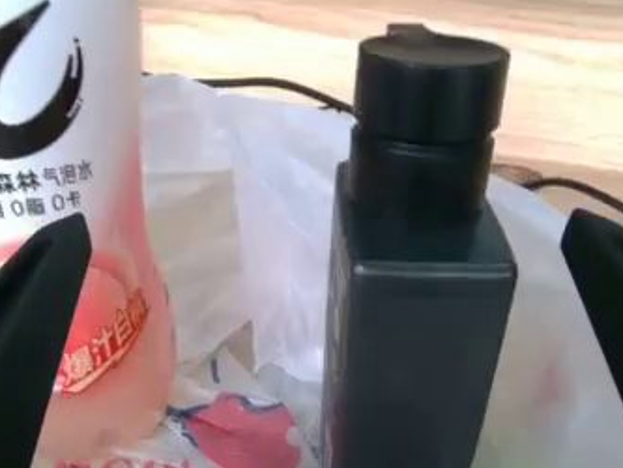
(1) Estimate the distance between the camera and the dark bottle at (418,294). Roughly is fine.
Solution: 13 cm.
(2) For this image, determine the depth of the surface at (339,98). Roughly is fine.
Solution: 47 cm.
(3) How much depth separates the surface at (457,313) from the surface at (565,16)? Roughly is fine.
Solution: 27 cm.
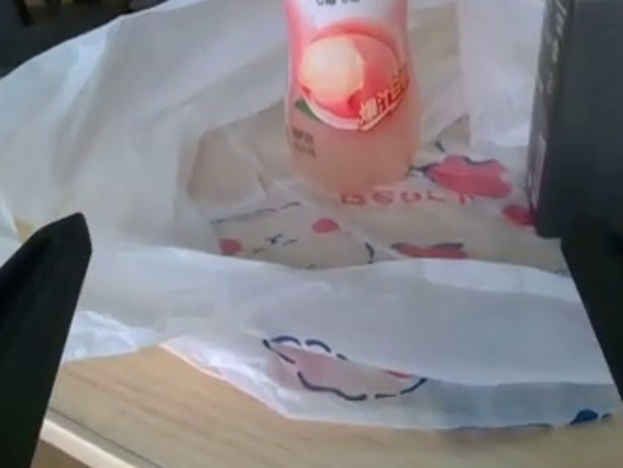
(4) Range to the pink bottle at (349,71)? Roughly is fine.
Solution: 28 cm.
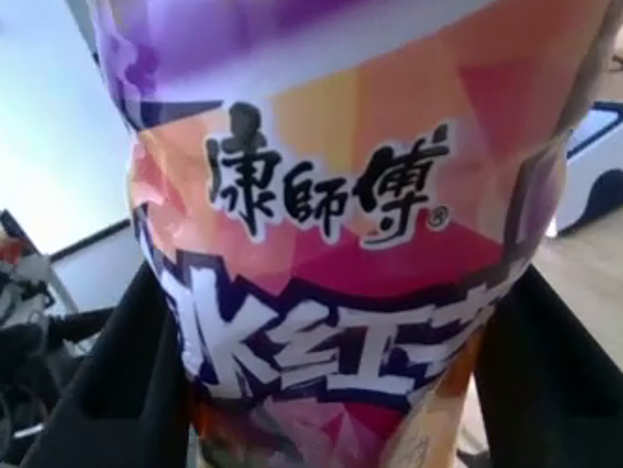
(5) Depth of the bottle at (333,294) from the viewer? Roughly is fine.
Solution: 7 cm.
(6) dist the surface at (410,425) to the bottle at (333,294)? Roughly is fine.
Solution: 3 cm.
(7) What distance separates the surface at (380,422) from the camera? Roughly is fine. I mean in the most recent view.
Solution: 9 cm.
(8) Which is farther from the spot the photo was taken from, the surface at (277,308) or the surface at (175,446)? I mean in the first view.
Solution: The surface at (277,308).
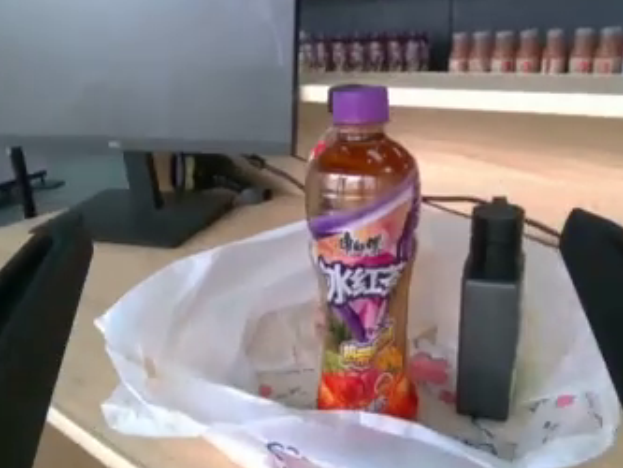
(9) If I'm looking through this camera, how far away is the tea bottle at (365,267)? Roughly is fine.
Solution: 33 cm.
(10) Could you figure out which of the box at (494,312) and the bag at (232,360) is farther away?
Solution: The bag.
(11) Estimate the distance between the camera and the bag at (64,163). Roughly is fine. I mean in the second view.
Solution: 26 cm.
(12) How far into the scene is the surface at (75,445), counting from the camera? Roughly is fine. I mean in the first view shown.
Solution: 19 cm.
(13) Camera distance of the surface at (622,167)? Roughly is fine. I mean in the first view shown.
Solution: 44 cm.
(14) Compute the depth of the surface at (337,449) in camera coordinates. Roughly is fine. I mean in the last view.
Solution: 35 cm.
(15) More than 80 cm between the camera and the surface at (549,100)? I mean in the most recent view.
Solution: Nope.
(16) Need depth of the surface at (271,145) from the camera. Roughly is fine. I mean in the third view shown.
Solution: 6 cm.
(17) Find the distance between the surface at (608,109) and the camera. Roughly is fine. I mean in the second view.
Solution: 23 cm.
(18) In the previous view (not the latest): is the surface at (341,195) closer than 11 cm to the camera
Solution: Yep.
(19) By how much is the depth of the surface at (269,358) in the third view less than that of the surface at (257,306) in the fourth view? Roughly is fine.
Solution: 45 cm.
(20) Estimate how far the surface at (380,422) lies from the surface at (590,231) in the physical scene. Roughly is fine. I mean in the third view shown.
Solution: 45 cm.
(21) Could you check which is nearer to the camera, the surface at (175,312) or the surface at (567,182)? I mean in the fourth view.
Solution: The surface at (175,312).
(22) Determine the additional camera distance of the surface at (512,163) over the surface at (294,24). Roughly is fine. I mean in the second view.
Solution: 4 cm.
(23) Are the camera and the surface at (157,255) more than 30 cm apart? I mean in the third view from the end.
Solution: Nope.
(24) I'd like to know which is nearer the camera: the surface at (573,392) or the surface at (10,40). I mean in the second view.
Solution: The surface at (573,392).
